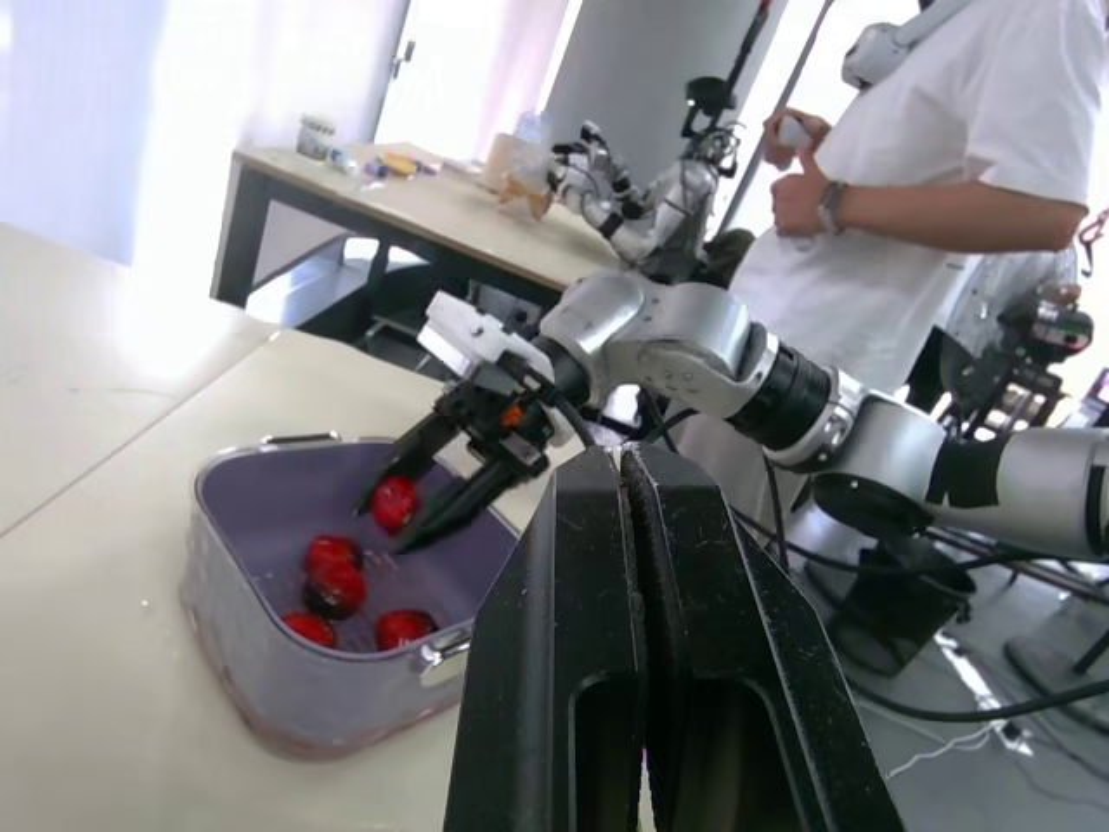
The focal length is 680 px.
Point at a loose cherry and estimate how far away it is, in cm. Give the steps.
Position in the image: (394, 505)
Edges: (377, 524), (409, 481)
Size in pixels = sqrt((409 - 377)^2 + (524 - 481)^2) = 54 px
Actual size: about 2.9 cm
Distance = focal length * actual size / size in pixels = 680 * 2.9 / 54 = 36.5 cm
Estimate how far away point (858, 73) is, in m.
0.921
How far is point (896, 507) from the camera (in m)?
0.378
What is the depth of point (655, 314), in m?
0.373
